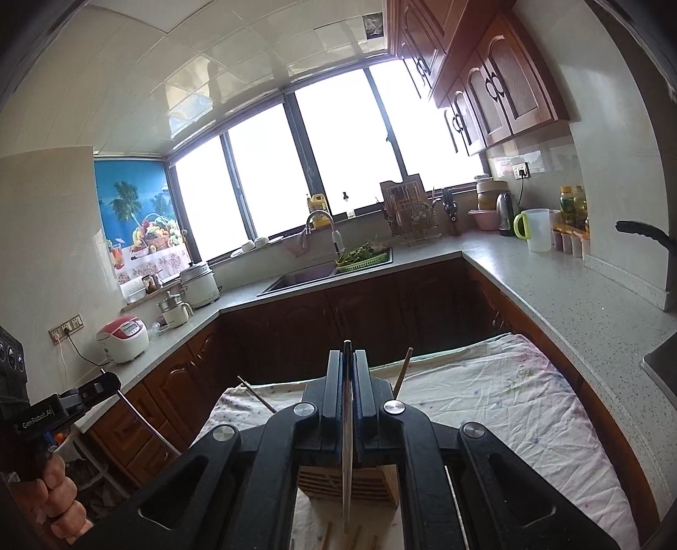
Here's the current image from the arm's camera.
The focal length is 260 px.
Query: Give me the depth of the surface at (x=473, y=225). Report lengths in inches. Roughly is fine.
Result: Around 60 in.
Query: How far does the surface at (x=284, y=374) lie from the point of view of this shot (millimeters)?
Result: Around 1573 mm.
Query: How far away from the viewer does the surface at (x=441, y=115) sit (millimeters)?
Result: Around 1425 mm.
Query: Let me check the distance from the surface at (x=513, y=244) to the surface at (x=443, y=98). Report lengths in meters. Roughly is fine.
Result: Around 1.03 m.
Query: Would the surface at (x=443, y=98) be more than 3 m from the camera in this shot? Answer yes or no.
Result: No.
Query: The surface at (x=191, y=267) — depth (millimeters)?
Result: Around 1703 mm.
